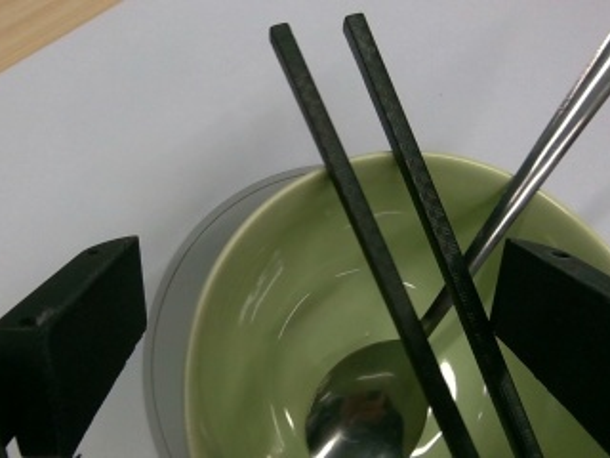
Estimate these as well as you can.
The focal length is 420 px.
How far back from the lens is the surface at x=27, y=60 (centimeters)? 19.7
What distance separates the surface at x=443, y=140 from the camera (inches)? 8.0
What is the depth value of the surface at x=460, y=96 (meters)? 0.212
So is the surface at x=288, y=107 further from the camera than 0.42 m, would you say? no
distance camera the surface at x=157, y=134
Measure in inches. 7.5
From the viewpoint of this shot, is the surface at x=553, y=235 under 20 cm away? yes
